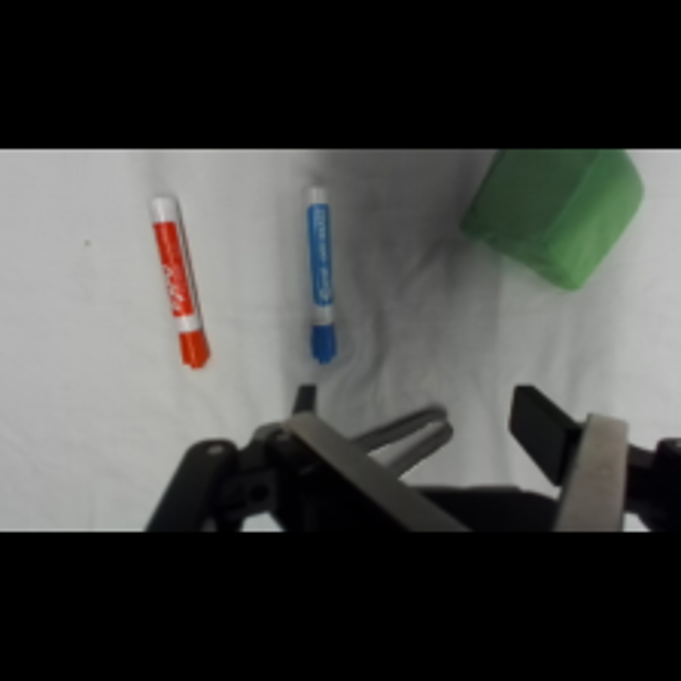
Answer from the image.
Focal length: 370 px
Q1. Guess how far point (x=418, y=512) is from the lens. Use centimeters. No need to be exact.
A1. Approximately 7 cm.

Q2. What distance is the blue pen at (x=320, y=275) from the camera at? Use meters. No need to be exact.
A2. 0.27 m from the camera.

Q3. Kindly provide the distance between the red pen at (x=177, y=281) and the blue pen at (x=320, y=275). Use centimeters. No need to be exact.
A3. They're about 11 cm apart.

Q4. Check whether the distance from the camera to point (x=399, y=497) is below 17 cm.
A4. Yes

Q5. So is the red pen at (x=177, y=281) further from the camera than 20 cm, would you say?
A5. Yes

